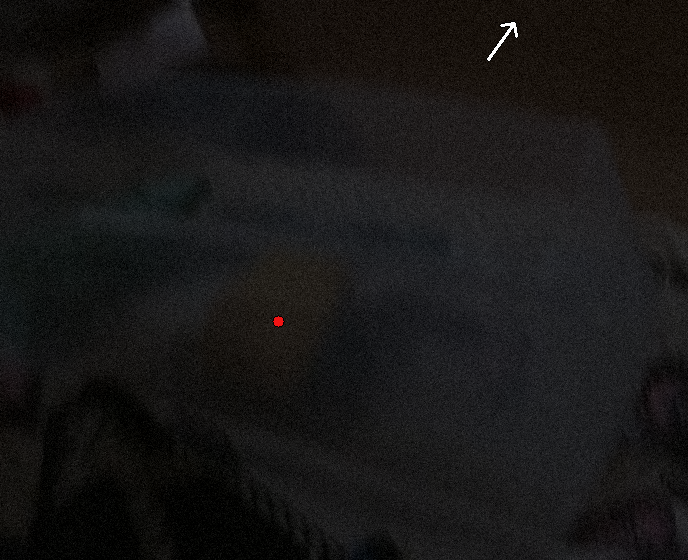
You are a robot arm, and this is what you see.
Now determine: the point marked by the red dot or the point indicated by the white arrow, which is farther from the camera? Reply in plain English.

The farther one is the point indicated by the white arrow.

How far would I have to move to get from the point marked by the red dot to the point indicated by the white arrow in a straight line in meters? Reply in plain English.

About 0.297 m.

